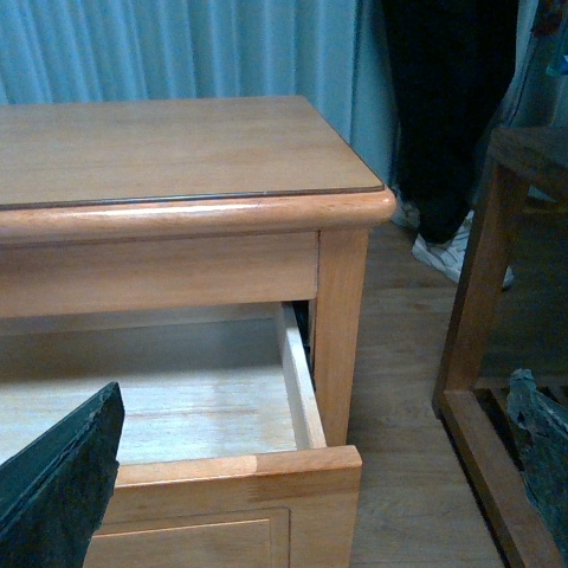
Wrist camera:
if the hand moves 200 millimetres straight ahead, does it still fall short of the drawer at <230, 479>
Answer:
no
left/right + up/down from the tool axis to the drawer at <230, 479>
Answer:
28 millimetres left, 129 millimetres down
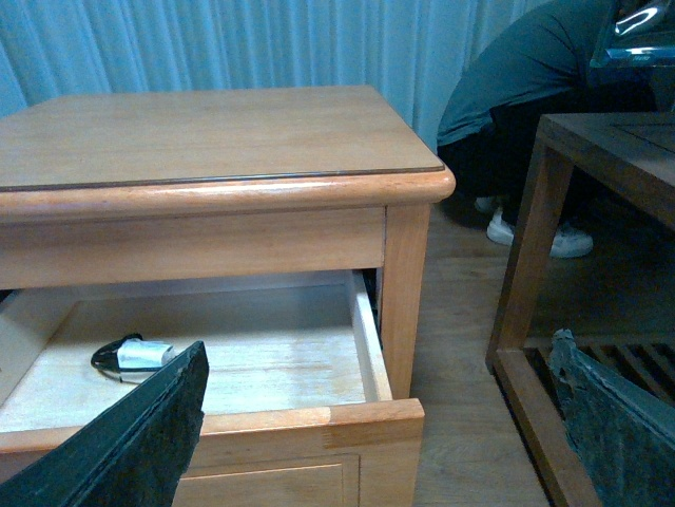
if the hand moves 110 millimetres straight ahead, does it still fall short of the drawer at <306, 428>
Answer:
no
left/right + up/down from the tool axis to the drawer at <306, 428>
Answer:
26 millimetres left, 129 millimetres down
